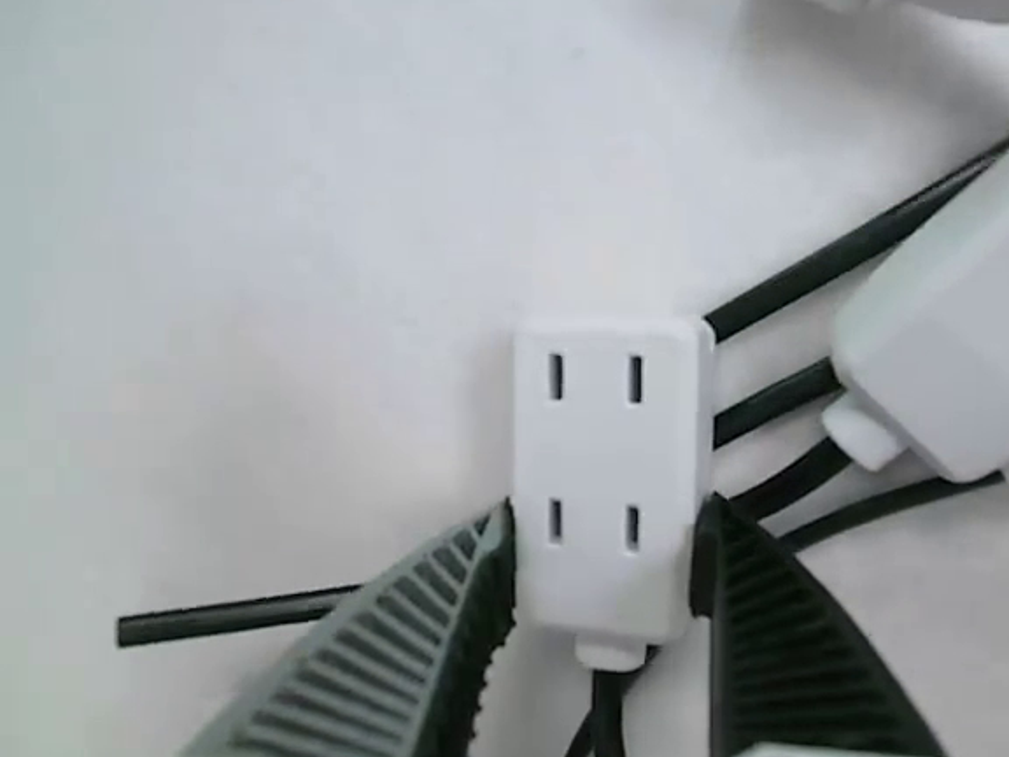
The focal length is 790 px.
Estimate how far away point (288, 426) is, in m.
0.148
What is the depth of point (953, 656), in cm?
12.7
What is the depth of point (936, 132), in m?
0.119
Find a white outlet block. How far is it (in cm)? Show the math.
Pixel: (608, 421)
Opposite edges: (607, 670), (615, 319)
Size in pixels = √((615 − 607)² + (670 − 319)²) = 351 px
Real size ≈ 5.6 cm
Distance = focal length × real size ÷ size in pixels = 790 × 5.6 ÷ 351 = 12.6 cm
